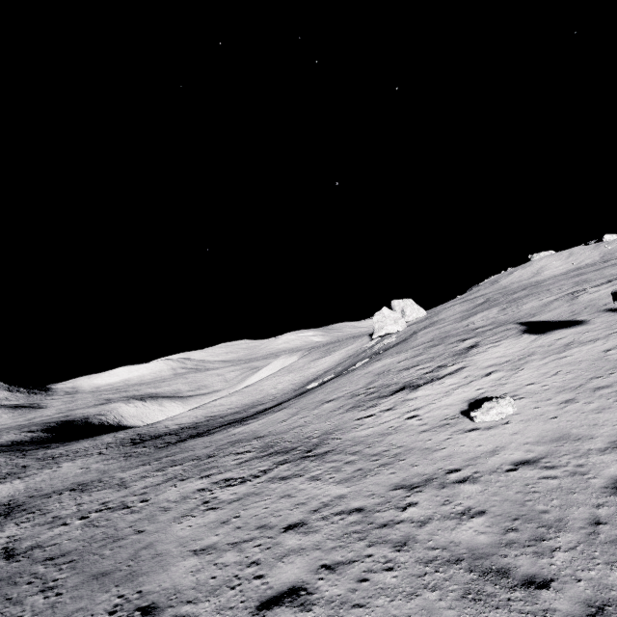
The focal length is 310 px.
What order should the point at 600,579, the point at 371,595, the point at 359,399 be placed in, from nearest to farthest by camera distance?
the point at 600,579, the point at 371,595, the point at 359,399

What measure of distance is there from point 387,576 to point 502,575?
2700 millimetres

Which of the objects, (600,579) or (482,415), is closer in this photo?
(600,579)

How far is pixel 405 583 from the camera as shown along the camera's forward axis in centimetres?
756

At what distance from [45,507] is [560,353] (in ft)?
124

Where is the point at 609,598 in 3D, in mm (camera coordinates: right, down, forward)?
(5703, 5484, 5840)

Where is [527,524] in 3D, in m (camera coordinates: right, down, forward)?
(5.70, 5.62, 8.02)

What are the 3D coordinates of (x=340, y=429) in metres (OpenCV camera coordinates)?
(2.05, 7.69, 19.61)

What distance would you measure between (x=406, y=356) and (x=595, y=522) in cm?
2408

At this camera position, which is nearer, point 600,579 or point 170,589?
point 600,579

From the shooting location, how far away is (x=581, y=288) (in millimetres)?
29859

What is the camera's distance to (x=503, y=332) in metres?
26.3

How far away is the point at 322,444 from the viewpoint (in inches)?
720

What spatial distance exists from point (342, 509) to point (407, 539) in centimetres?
306

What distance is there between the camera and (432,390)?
19922 mm

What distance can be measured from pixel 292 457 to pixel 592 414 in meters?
14.1

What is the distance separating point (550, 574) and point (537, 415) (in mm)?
7613

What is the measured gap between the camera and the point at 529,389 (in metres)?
15.1

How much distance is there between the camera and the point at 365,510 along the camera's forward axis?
35.9ft

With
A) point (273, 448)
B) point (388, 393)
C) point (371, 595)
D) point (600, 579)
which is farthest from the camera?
point (388, 393)

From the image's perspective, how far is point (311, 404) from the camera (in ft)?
95.1

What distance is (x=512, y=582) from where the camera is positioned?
22.1 ft

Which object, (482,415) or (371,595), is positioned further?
(482,415)
